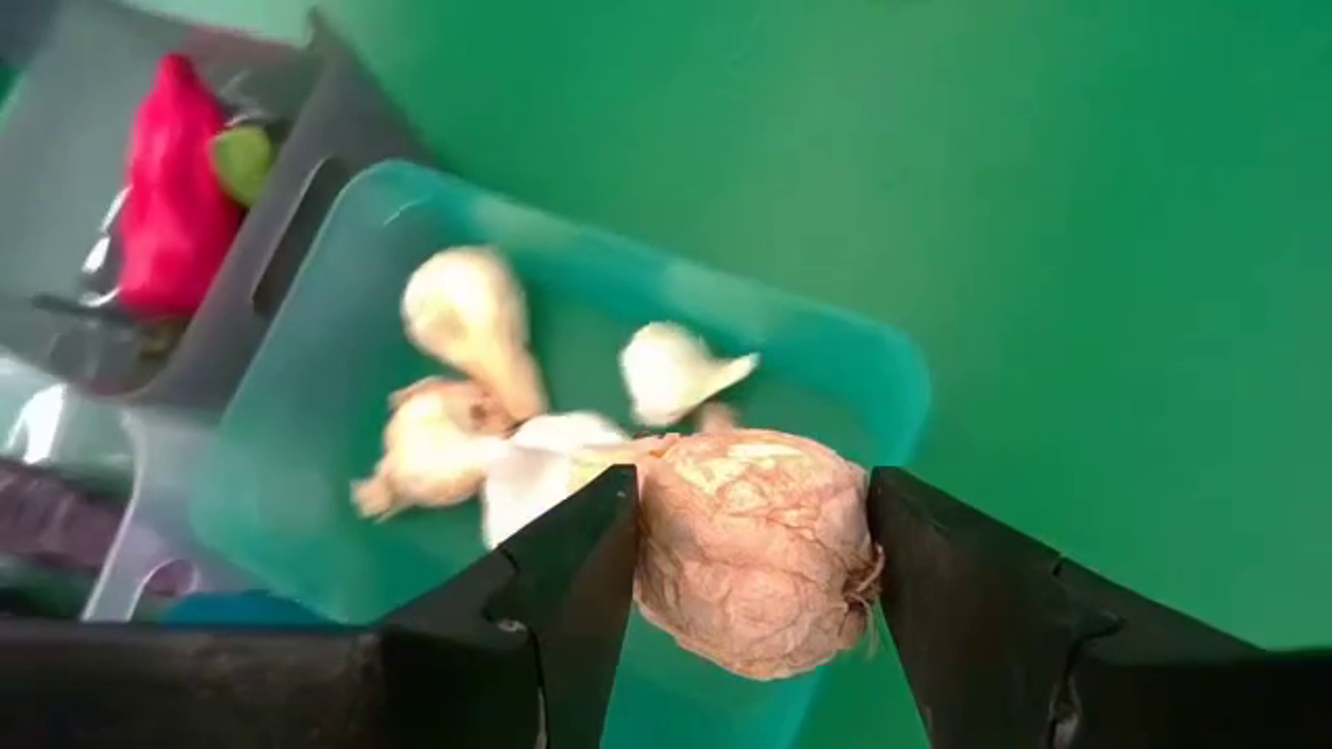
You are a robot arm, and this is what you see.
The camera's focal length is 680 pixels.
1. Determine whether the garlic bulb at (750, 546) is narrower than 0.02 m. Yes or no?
no
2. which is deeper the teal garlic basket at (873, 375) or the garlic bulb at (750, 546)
Of the teal garlic basket at (873, 375) and the garlic bulb at (750, 546), the more distant from the viewpoint is the teal garlic basket.
